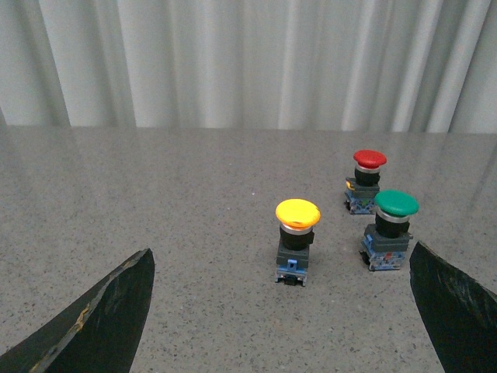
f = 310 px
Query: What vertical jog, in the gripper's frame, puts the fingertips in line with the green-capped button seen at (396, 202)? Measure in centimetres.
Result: 8.1 centimetres down
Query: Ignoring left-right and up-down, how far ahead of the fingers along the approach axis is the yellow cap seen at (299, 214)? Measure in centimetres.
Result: approximately 14.1 centimetres
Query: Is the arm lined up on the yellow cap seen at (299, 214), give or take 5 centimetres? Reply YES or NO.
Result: NO
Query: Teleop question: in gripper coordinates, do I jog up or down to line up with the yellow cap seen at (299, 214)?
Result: down
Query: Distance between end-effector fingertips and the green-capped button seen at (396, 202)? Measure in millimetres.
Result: approximately 216 millimetres
